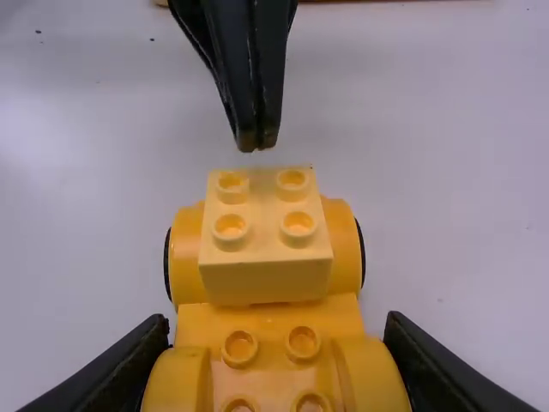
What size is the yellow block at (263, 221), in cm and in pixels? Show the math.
Physical size ≈ 3.8 cm
Endpoints: (261, 168), (267, 302)
Apparent size = √((267 − 261)² + (302 − 168)²) = 134 px
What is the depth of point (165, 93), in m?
0.215
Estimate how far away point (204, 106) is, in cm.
20.3
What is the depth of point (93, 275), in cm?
12.5
